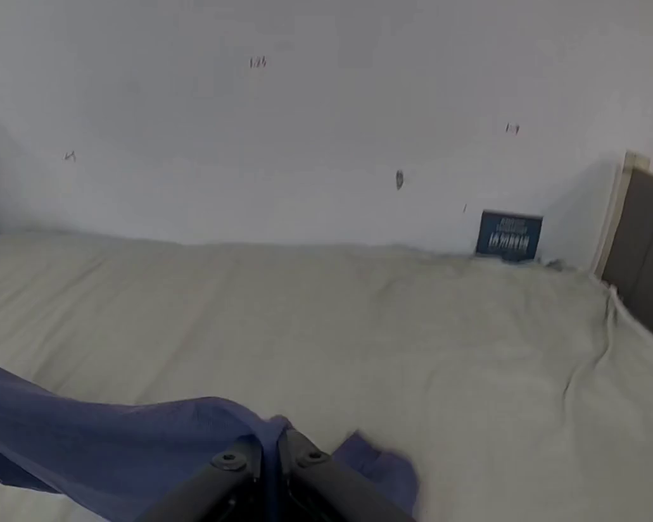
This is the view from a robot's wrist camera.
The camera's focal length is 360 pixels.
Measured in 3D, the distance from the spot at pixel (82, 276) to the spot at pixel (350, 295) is 64 centimeters.
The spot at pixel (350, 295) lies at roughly 69 centimeters from the camera.
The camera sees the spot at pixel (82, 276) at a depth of 74 centimeters.
